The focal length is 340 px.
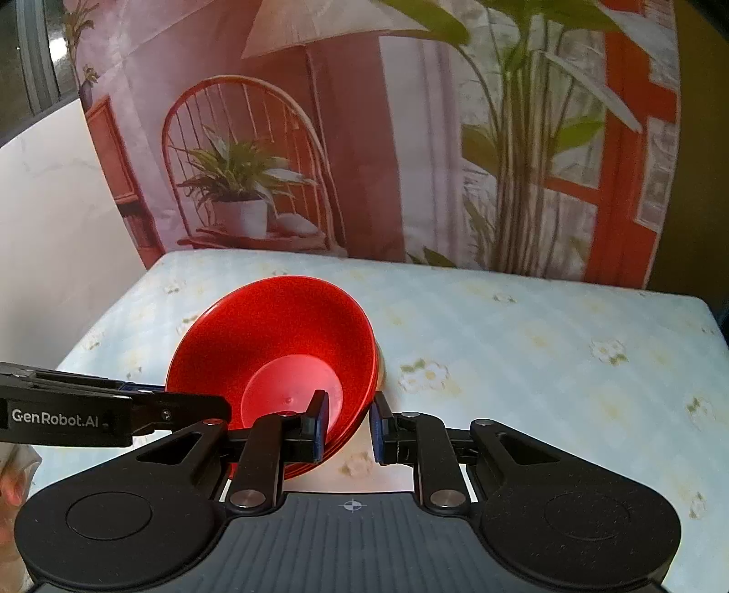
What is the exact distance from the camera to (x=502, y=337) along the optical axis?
330 millimetres

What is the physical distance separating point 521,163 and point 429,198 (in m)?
0.15

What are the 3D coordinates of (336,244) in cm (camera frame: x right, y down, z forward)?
(-2.1, -13.3, 60.6)

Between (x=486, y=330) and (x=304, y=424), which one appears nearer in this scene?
(x=304, y=424)

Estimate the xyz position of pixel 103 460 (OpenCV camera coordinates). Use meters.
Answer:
(-0.267, 0.154, 0.277)

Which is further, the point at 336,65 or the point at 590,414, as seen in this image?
the point at 336,65

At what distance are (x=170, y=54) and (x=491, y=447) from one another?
737 mm

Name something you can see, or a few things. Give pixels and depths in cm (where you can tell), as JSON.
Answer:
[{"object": "white wall", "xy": [55, 219]}, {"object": "table", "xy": [546, 347], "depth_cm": 30.6}]

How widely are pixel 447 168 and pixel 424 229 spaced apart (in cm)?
10.9

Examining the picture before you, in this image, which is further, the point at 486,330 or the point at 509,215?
the point at 509,215

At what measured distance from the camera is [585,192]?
1.104 feet

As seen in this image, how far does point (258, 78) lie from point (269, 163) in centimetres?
15.6

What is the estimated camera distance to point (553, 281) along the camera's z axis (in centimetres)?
39.3

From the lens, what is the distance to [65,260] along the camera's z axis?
85.7cm

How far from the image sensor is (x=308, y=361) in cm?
19.3

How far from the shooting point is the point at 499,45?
27.3 centimetres

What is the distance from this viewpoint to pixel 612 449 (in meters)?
0.21

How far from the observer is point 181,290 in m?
0.52
